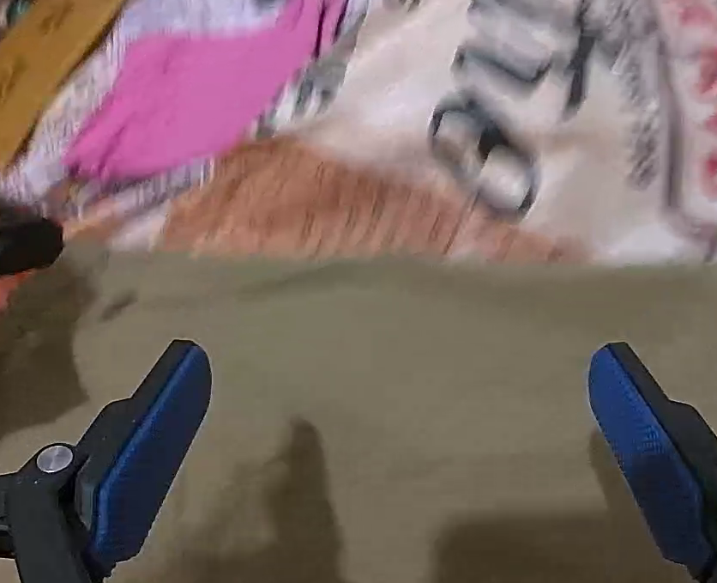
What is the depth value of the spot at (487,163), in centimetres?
23.0
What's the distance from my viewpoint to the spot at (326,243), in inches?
10.3
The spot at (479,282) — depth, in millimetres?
213
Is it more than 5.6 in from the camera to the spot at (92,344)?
yes
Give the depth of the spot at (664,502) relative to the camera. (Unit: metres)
0.074
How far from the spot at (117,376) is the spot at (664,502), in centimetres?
18.5
